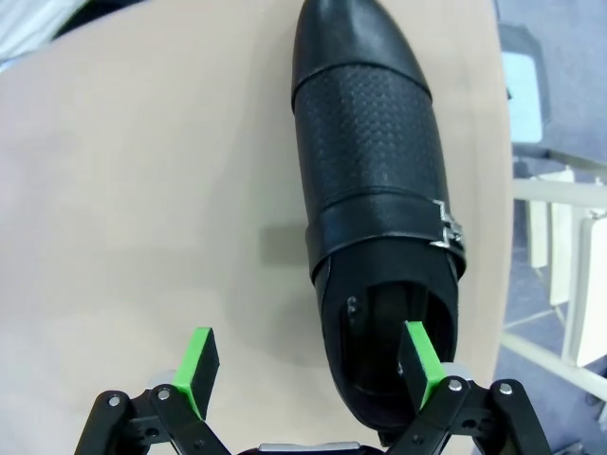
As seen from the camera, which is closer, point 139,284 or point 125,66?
point 125,66

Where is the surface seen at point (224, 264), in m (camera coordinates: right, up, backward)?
(-0.056, -0.022, -0.240)

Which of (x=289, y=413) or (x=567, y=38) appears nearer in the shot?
(x=289, y=413)

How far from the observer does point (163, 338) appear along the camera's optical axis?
0.856 feet

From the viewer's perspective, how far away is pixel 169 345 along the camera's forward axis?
0.262 m

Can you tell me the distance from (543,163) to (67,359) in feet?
4.525

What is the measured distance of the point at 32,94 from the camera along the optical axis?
8.37 inches

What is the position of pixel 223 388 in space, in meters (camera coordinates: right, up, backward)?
(-0.069, -0.133, -0.270)

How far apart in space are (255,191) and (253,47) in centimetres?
9.6

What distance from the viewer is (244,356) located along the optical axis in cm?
26.0

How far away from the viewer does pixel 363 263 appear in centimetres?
13.9

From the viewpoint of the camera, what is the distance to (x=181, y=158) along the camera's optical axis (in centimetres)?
22.3

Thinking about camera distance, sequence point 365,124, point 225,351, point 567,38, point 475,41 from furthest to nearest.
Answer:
point 567,38, point 225,351, point 475,41, point 365,124

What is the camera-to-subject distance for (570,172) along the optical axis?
881mm

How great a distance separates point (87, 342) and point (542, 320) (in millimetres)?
1493

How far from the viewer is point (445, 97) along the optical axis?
20.4cm

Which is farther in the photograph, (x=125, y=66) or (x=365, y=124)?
(x=125, y=66)

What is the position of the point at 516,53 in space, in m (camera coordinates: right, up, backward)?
(0.448, 0.379, -0.557)

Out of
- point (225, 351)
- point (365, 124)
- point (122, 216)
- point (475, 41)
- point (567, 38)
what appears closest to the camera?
point (365, 124)

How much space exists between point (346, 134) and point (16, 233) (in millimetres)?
309

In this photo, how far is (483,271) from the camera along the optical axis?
9.13 inches

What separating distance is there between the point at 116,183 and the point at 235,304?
0.420 ft

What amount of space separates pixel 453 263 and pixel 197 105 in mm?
184
